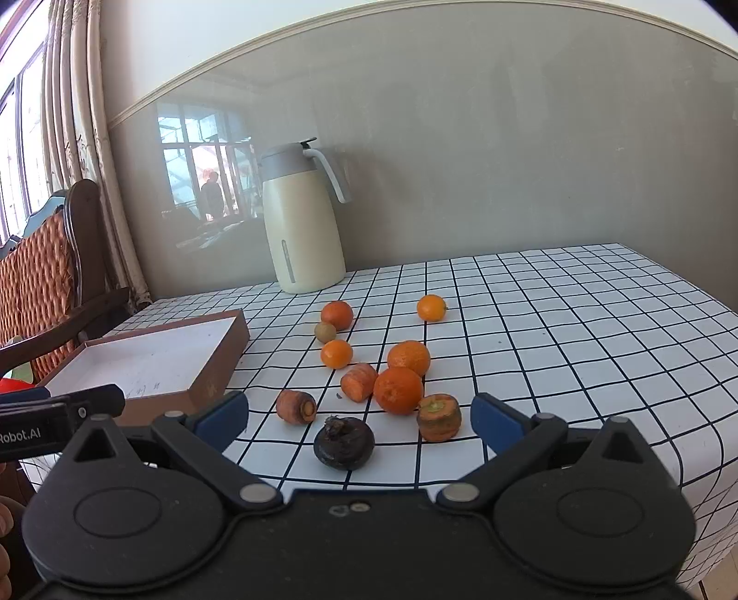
### Tell me the distance between the camera and pixel <212, 219>. In cm, please. Digits only.
75.1

### Tell me the distance between the camera and pixel <248, 209>. In cm, please. Digits only.
72.4

### Tell me the distance between the camera and pixel <313, 411>. In cm, please. Digits only.
28.5

### Tell me the distance between the camera and pixel <343, 405>. In cm, please. Digits only.
30.1

### Tell me the distance between the camera and pixel <410, 347>. In cm, please. Digits only.
31.2

### Tell me the distance between the camera and pixel <386, 390>. In cm, please. Digits only.
26.4

### I'd like the distance from the camera to pixel <485, 282>. In cm, please. Digits only.
50.8

